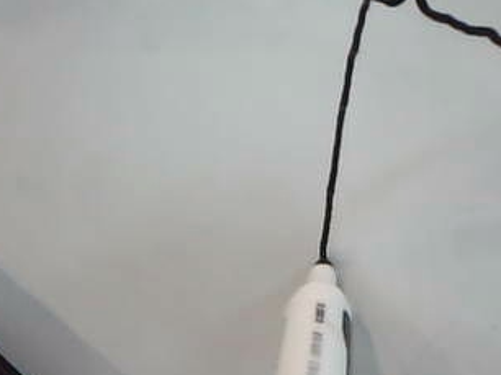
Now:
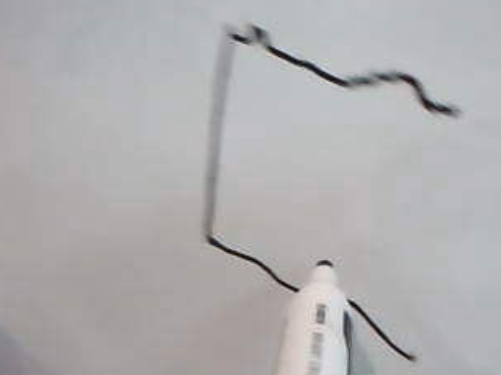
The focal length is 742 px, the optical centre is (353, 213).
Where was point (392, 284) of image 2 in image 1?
out of view
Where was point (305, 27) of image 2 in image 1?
out of view
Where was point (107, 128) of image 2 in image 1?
[195, 122]
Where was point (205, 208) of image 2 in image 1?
[322, 225]
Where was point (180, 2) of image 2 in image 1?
out of view
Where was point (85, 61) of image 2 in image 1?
[168, 37]
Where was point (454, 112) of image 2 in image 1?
out of view
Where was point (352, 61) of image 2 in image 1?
out of view
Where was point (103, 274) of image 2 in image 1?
[191, 295]
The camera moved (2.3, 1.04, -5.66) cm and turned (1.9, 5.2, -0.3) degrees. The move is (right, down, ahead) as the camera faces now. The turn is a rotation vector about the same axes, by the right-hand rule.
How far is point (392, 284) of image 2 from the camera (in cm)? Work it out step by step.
Same point in image 1: out of view, so can't triangulate
Estimated depth ≈ 20.2 cm
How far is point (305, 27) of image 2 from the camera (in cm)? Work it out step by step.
Same point in image 1: out of view, so can't triangulate
Estimated depth ≈ 18.9 cm
